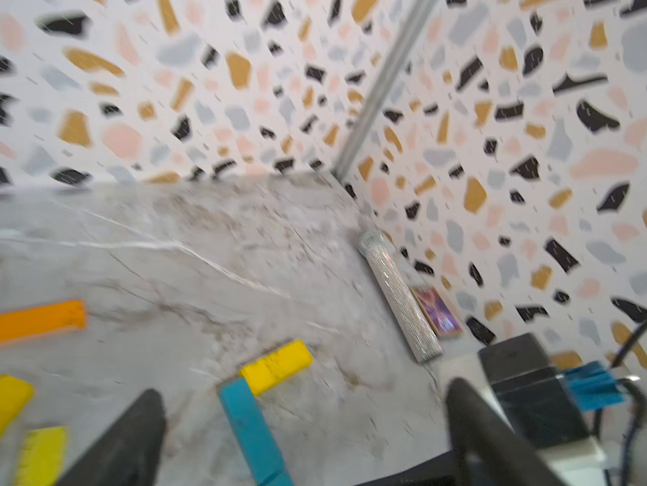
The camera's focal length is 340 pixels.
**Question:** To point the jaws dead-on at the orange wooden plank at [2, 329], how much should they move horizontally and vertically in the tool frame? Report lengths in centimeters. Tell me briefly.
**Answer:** Move 27.4 cm left and 14.8 cm down.

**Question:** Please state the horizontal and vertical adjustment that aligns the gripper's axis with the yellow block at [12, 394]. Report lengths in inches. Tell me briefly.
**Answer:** Go 9.4 in left and 6.7 in down.

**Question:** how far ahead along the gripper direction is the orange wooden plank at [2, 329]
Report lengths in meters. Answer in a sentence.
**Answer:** The approach depth from the fingertips to the orange wooden plank at [2, 329] is about 0.177 m.

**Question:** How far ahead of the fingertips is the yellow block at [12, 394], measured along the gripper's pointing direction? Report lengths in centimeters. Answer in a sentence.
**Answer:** The remaining forward travel before the fingers are even with the yellow block at [12, 394] is 13.0 cm.

